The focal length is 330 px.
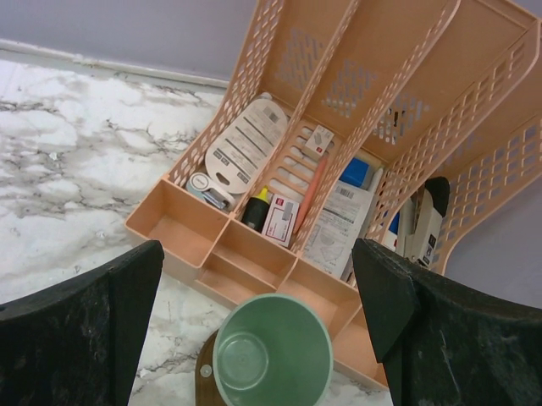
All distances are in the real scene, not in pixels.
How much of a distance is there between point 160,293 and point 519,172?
0.414m

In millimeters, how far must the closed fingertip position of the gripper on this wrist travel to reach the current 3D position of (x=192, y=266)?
181

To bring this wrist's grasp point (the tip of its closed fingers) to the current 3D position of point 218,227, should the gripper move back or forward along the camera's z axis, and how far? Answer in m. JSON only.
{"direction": "forward", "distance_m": 0.217}

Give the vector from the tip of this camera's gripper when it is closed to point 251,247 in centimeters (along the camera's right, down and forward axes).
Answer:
(-1.7, 2.9, 22.2)

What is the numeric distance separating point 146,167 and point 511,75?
0.414 metres

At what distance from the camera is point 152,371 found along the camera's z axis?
33.9 cm

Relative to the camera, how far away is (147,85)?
498 mm

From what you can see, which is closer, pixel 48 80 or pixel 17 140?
pixel 17 140

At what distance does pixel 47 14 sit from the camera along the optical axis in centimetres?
44.1

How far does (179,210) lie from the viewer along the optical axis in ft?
1.242

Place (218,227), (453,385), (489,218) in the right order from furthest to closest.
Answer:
1. (489,218)
2. (218,227)
3. (453,385)

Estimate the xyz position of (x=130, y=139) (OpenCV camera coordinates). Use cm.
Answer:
(-19.2, -8.9, 44.9)

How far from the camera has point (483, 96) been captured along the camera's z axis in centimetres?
33.2

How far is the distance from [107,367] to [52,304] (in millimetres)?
31

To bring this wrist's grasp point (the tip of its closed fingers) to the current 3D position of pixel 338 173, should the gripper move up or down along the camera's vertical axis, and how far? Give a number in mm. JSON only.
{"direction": "up", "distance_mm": 55}

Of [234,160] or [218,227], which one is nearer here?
[218,227]

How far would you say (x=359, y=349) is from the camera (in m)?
0.403

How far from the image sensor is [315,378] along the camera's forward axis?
0.248 meters

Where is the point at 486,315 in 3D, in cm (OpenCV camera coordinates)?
(4.1, 2.1, 6.2)

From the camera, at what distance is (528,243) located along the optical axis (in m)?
0.394

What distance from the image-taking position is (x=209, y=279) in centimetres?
38.3

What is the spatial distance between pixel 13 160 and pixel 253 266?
1.032 feet

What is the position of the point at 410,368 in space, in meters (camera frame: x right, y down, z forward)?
(0.038, 0.045, 0.091)

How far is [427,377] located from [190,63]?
539mm

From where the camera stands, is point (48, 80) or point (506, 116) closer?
point (506, 116)

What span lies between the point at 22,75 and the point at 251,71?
31.3cm

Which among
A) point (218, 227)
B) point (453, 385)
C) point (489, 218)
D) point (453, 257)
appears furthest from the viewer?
point (453, 257)
